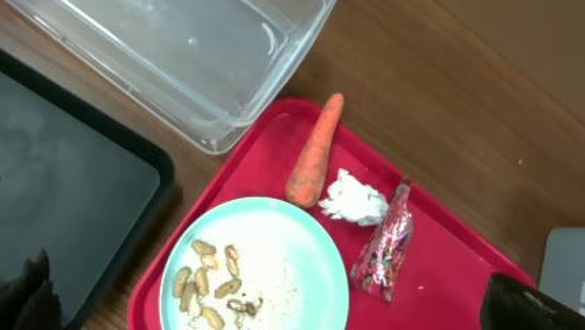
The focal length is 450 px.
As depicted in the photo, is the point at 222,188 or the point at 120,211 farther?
the point at 222,188

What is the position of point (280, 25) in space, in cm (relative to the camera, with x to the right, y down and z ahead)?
(-1.4, -16.3, 51.1)

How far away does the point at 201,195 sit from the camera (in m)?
0.431

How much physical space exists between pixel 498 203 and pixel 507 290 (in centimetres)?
53.9

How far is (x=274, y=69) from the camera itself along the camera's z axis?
49.4 centimetres

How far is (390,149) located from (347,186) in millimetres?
100

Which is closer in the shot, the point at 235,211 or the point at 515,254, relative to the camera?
the point at 235,211

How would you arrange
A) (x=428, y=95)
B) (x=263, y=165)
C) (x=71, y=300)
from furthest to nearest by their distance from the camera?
(x=428, y=95) > (x=263, y=165) > (x=71, y=300)

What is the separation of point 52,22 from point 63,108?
8.5 centimetres

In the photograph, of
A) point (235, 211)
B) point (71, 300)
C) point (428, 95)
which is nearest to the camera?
point (71, 300)

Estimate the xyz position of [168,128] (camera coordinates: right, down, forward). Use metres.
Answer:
(-0.127, -0.038, 0.448)

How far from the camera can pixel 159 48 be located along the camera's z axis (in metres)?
0.461

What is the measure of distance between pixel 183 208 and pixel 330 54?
0.843ft

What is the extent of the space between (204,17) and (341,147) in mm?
214

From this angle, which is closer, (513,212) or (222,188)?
(222,188)

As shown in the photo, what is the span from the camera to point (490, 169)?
589 mm

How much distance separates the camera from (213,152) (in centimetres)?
45.7

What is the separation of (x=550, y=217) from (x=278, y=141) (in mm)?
390

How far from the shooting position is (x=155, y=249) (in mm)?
417

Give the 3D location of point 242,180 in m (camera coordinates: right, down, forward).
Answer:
(-0.053, 0.015, 0.463)

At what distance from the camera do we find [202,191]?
44.8 centimetres

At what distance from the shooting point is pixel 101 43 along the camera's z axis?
38.5cm

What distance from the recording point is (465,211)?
1.835 ft
